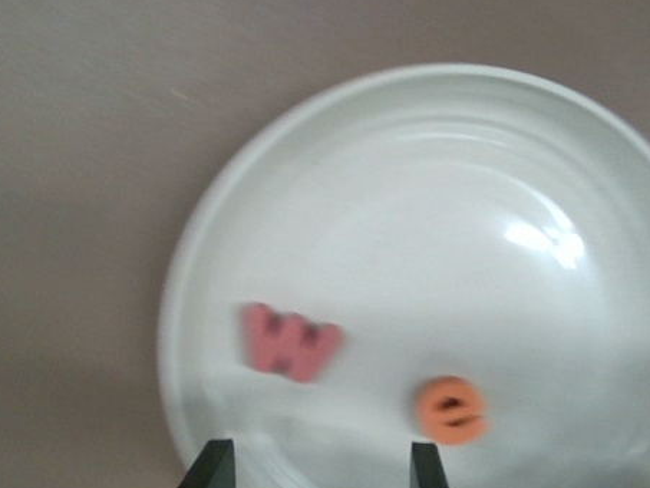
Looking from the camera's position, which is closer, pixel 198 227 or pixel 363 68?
pixel 198 227

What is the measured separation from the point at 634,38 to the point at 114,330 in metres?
0.230

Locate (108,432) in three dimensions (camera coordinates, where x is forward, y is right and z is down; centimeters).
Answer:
(22.0, -8.5, 7.5)

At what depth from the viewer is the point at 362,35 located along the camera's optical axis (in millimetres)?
209

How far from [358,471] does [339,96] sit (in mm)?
140

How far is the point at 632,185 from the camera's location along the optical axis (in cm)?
19.3

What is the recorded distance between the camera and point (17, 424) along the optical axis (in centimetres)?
22.0

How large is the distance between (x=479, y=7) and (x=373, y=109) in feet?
0.200

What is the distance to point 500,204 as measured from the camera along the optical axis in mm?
203

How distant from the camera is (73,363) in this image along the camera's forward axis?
0.716ft

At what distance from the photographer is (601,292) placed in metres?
0.204

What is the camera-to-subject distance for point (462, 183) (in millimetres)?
203

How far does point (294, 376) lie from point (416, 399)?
0.158 ft

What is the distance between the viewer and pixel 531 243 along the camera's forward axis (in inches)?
8.05

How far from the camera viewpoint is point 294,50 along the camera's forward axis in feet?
0.688

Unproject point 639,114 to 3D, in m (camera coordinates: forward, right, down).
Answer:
(0.211, 0.123, -0.051)

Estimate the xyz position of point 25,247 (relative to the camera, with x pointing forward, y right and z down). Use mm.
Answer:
(215, -112, 2)

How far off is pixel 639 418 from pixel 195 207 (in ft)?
0.621

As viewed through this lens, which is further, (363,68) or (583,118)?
(363,68)

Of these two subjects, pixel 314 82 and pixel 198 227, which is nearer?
pixel 198 227

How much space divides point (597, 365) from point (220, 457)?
0.484 ft
